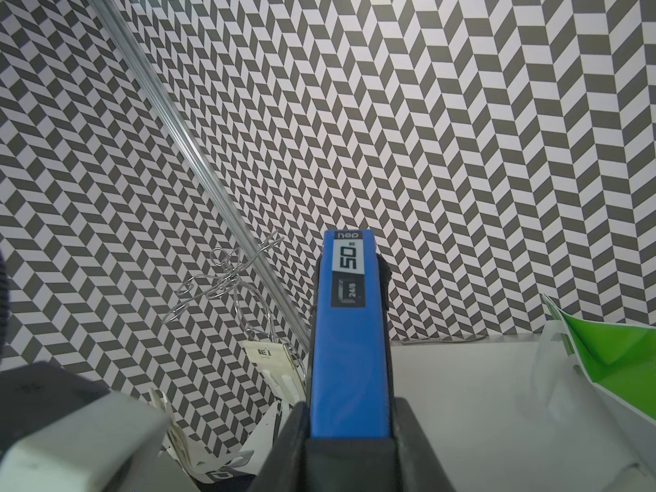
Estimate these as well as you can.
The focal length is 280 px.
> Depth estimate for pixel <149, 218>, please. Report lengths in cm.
60.6 cm, roughly.
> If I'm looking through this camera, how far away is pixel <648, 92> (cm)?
Looks like 29.5 cm.
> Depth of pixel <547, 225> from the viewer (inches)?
It's roughly 15.5 in from the lens.
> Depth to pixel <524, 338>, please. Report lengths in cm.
About 47.4 cm.
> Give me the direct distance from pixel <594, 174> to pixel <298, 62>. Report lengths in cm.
44.7 cm or so.
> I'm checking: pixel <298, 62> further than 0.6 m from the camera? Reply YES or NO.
NO
